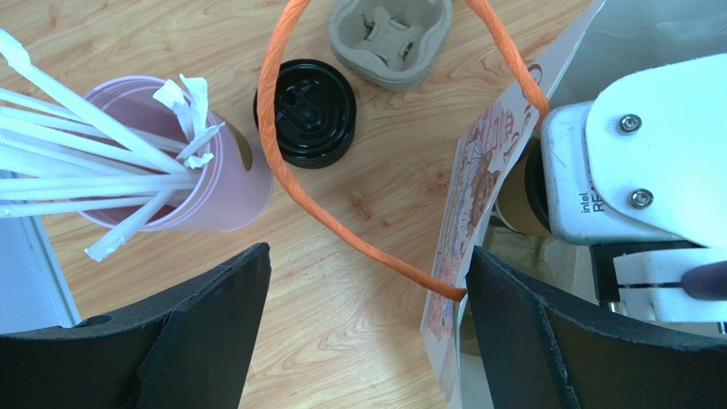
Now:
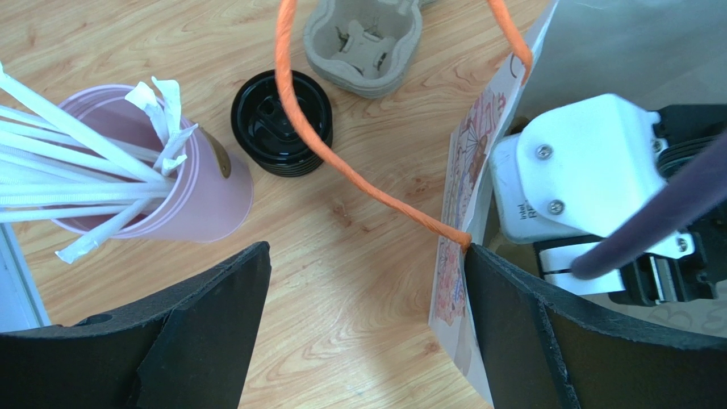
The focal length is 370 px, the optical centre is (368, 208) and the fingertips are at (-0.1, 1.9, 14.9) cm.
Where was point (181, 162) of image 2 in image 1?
[208, 161]
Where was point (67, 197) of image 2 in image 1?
[95, 190]
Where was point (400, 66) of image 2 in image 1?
[427, 58]
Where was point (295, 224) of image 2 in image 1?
[314, 215]
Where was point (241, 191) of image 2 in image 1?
[261, 181]
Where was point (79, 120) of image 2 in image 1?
[103, 111]
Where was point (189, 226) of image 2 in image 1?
[210, 218]
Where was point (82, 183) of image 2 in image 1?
[108, 175]
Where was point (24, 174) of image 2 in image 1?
[51, 166]
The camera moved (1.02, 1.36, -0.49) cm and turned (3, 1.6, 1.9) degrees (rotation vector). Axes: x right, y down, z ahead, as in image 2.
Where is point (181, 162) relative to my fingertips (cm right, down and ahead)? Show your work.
Match in image 1: (208, 161)
Lens distortion: small
Corrected for the turn = (208, 161) rotated by (-3, -1.6, -1.9) degrees = (195, 186)
Parallax in y = 186 − 162 = 24 px
Pixels from centre = 186 − 208 = -22 px
Depth = (focal length × move down − pixels from centre × move ahead) ÷ parallax = (370 × 1.36 − (-22) × (-0.49)) ÷ 24 = (503.2 − 10.78) ÷ 24 = 492.42 ÷ 24 = 20.5 cm
Right of the camera = (x − centre x) × depth ÷ focal length = (181 − 368) × 20.5 ÷ 370 = -10.4 cm
Down from the camera = (y − centre y) × depth ÷ focal length = (162 − 208) × 20.5 ÷ 370 = -2.5 cm
From the fingertips = (right, down, depth) − fingertips = (-10.4, -2.5, 20.5) − (-0.1, 1.9, 14.9) = (-10.3, -4.4, 5.6) cm
Between the fingers? no
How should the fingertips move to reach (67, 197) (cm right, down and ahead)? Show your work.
Match in image 1: (95, 190)
Lens distortion: small
Corrected for the turn = (95, 190) rotated by (-3, -1.6, -1.9) degrees = (79, 219)
Parallax in y = 219 − 197 = 22 px
Pixels from centre = 219 − 208 = 11 px
Depth = (focal length × move down − pixels from centre × move ahead) ÷ parallax = (370 × 1.36 − 11 × (-0.49)) ÷ 22 = (503.2 − (-5.39)) ÷ 22 = 508.59 ÷ 22 = 23.1 cm
Right of the camera ≈ -19.1 cm
Down from the camera ≈ -0.7 cm
From the fingertips = (right, down, depth) − fingertips = (-19.1, -0.7, 23.1) − (-0.1, 1.9, 14.9) = (-19.0, -2.6, 8.2) cm
Between the fingers? no
